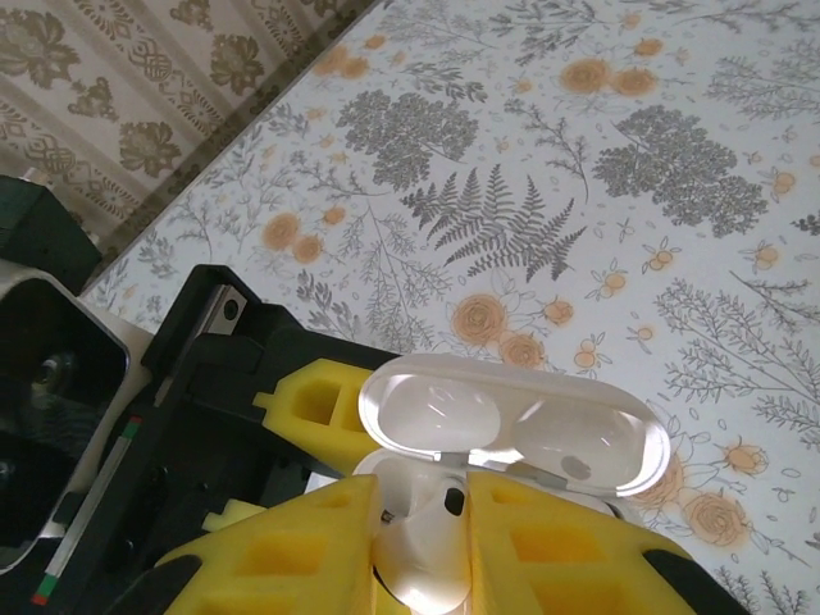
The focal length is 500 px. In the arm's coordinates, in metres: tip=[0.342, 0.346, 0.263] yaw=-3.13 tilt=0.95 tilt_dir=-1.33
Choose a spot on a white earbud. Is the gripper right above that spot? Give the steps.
White earbud: at (423, 570)
Going straight down, the gripper lands at: (420, 497)
Offset right in the image ≈ 0.003 m
Offset up in the image ≈ -0.012 m
Image right, in the arm's axes = (cos(yaw), sin(yaw)) = (cos(-3.13), sin(-3.13)) = (-1.000, -0.012)
Image up, in the arm's axes = (-sin(yaw), cos(yaw)) = (0.012, -1.000)
Move = offset right · image right + offset up · image up = 0.003 · (-1.000, -0.012) + (-0.012) · (0.012, -1.000) = (-0.003, 0.012) m
Target = tip + move = (0.342, 0.346) + (-0.003, 0.012) = (0.339, 0.358) m
Distance to move = √((-0.003)² + 0.012²) = 0.012 m
Lined up (within 0.02 m)? 0.012 < 0.02, so yes
